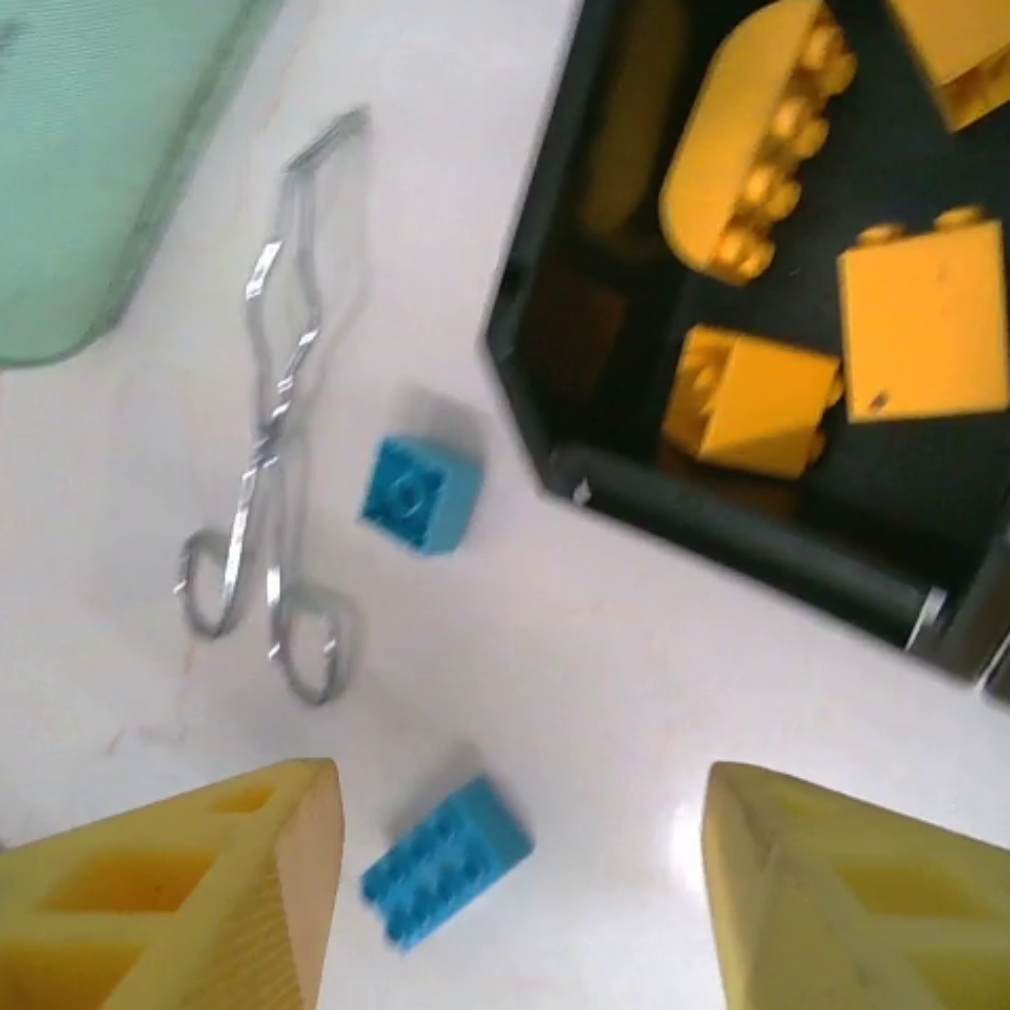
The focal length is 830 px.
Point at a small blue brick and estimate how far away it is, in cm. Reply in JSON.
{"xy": [415, 495], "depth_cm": 28.0}
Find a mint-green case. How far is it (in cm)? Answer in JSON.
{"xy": [13, 171], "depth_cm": 30.9}
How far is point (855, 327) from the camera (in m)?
0.19
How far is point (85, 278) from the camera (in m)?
0.36
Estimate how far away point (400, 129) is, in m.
0.30
